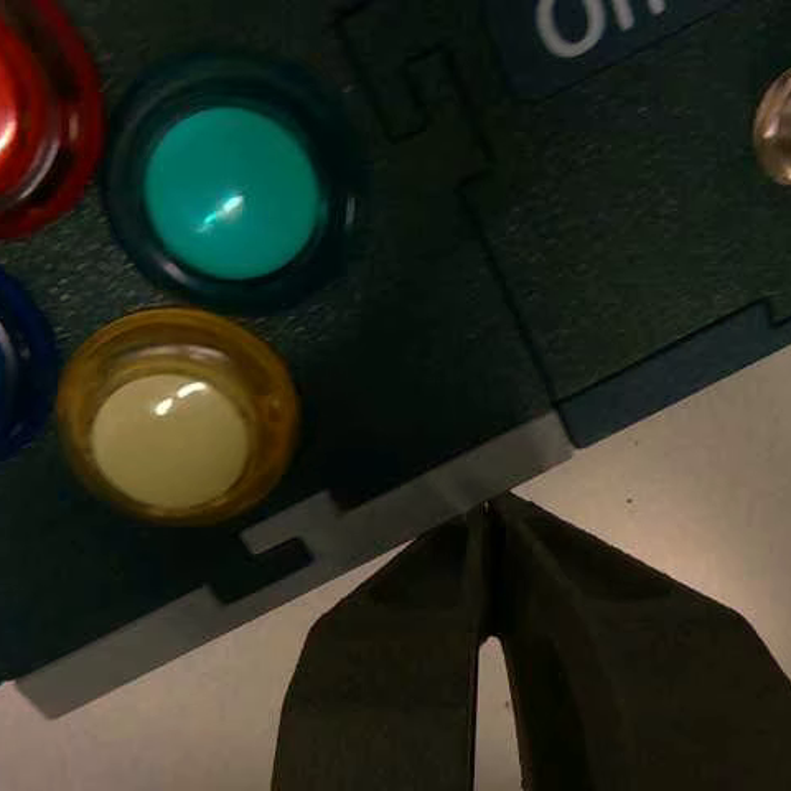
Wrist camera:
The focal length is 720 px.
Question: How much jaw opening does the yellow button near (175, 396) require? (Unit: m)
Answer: 0.033 m

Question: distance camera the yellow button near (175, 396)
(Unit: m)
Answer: 0.095 m

